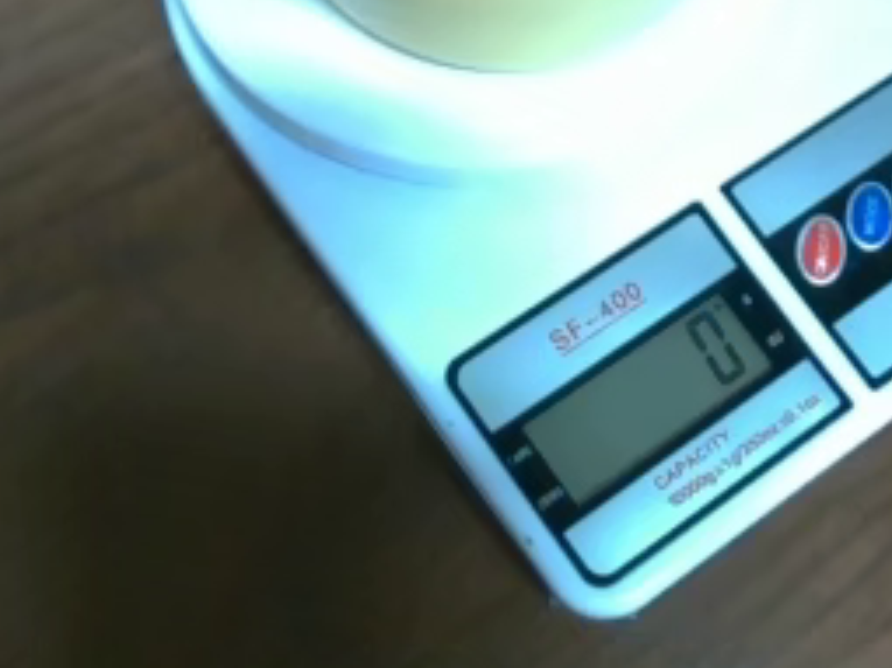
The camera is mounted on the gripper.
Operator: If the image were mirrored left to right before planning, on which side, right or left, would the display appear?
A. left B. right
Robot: A
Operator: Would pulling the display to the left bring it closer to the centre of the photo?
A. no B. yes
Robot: B
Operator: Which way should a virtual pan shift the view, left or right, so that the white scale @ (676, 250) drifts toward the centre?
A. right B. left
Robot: A
